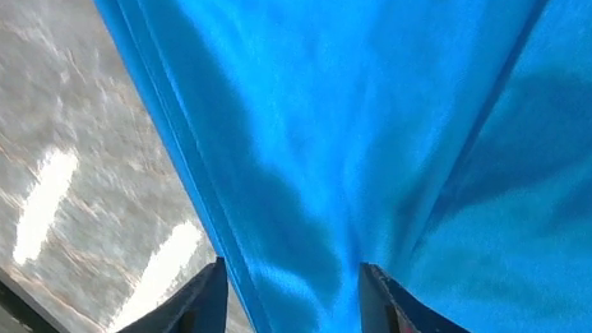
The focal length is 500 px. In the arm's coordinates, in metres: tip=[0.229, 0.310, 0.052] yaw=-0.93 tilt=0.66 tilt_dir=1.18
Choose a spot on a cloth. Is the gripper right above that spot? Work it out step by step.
Cloth: at (449, 93)
Where the gripper would land: (330, 234)
Gap right in the picture ≈ 0.038 m
Gap up in the picture ≈ 0.051 m
Picture right, in the arm's axes = (cos(yaw), sin(yaw)) = (cos(-0.93), sin(-0.93)) = (0.598, -0.802)
Picture up, in the arm's axes = (-sin(yaw), cos(yaw)) = (0.802, 0.598)
Move = gap right · picture right + gap up · picture up = 0.038 · (0.598, -0.802) + 0.051 · (0.802, 0.598) = (0.064, 0.000) m
Target = tip + move = (0.229, 0.310) + (0.064, 0.000) = (0.293, 0.310) m
Length of the move = √(0.064² + 0.000²) = 0.064 m
Lined up (within 0.02 m)? 0.064 ≥ 0.02, so no
